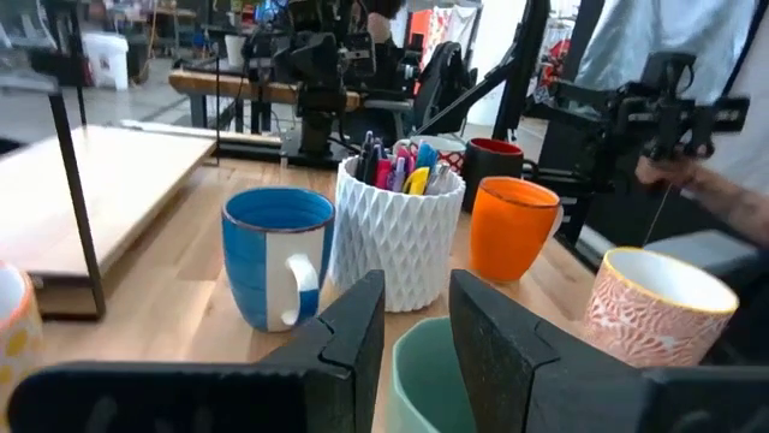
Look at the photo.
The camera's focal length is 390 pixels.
the depth move for the blue mug at pixel [276, 218] to reach the teal green mug at pixel [428, 404], relative to the camera, is closer
The horizontal direction the blue mug at pixel [276, 218] must move in the image to reach the patterned mug at pixel [661, 306] is right.
From the camera's view, relative to the teal green mug at pixel [428, 404], the blue mug at pixel [276, 218] is on the left.
